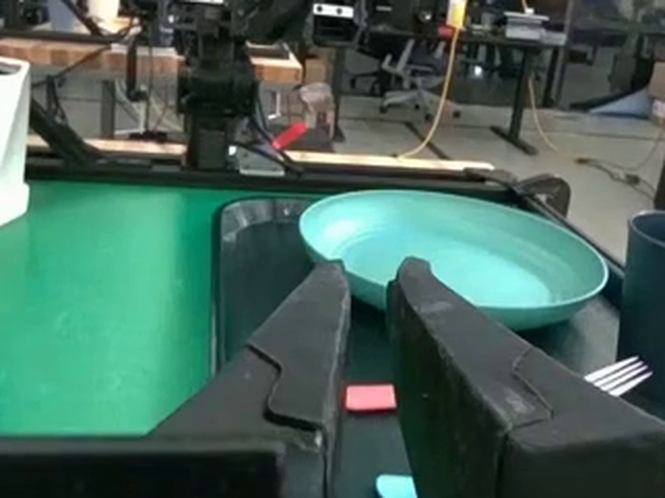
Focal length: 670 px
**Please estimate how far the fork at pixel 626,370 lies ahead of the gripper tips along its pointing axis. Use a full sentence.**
The axial distance from the jaws to the fork at pixel 626,370 is 26.2 cm.

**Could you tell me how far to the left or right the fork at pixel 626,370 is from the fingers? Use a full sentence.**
Laterally, the fork at pixel 626,370 lies away from the gripper tips by 18.4 cm right.

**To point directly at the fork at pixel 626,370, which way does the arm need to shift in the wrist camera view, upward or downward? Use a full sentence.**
In the wrist camera frame, the gripper points at the fork at pixel 626,370 by going down.

